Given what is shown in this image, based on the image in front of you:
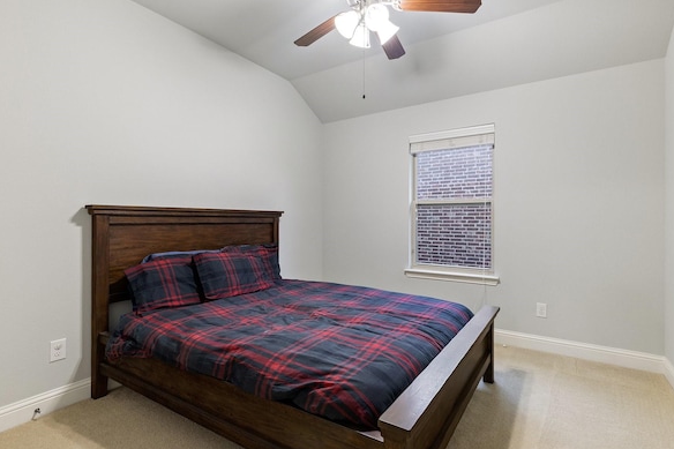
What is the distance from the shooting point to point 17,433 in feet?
6.50

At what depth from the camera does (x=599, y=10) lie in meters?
2.47

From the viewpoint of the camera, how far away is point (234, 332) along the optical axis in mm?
1853

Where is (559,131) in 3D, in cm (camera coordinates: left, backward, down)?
(-192, -298, -81)

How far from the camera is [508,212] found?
324 centimetres

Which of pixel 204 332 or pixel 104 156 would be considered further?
pixel 104 156

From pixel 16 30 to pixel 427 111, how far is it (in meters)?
3.22

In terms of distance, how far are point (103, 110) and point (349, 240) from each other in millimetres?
2693

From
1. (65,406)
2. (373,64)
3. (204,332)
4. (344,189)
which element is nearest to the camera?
(204,332)

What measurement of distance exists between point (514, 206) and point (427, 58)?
159 centimetres

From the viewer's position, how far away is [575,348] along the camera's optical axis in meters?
2.91

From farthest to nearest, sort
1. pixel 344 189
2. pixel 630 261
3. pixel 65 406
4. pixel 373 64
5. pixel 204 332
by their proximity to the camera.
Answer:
pixel 344 189 → pixel 373 64 → pixel 630 261 → pixel 65 406 → pixel 204 332

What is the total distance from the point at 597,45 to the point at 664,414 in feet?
8.56

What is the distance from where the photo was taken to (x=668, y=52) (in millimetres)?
2511

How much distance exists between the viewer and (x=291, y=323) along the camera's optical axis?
2018 millimetres

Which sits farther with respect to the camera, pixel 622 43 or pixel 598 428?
pixel 622 43

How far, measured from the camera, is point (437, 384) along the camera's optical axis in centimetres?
139

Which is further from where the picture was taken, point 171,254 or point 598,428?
point 171,254

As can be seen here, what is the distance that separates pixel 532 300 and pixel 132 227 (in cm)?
335

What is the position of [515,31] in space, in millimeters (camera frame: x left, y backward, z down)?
(-1442, -2795, -1556)

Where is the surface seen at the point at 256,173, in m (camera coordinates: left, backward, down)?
(0.82, -3.61, -0.52)

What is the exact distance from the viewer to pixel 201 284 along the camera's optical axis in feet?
8.49

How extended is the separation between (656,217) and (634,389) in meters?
1.30
